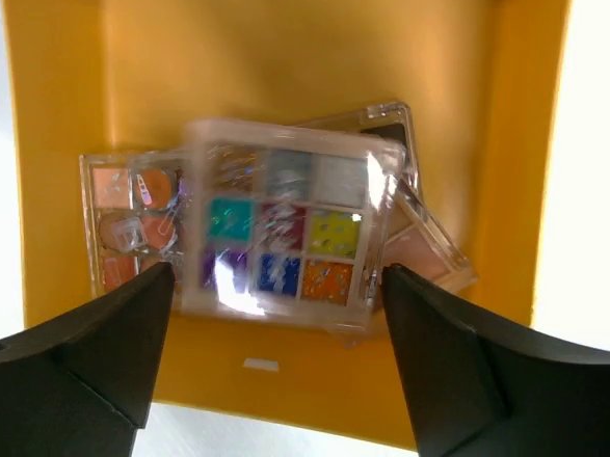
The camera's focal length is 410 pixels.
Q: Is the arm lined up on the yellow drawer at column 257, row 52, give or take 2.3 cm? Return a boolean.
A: false
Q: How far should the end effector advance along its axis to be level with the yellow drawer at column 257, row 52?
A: around 9.3 cm
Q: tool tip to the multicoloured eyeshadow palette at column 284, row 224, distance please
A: around 1.8 cm
